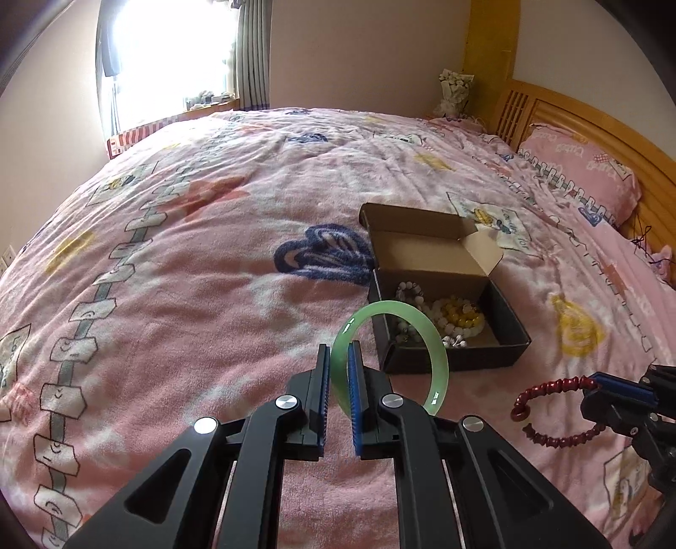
(1) What's the depth to the spot at pixel (491, 371), in m? Round it. Digits only.
Solution: 0.21
(2) Give me the range from the camera to the spot at pixel (235, 81). (Unit: m) Round it. Digits only.
Solution: 1.66
(3) Give me the range from the camera to the spot at pixel (539, 337). (Unit: m) Round it. Digits only.
Solution: 0.24
(4) i need the depth for the spot at pixel (306, 427)
(Unit: m) Round it. Digits only.
Solution: 0.07
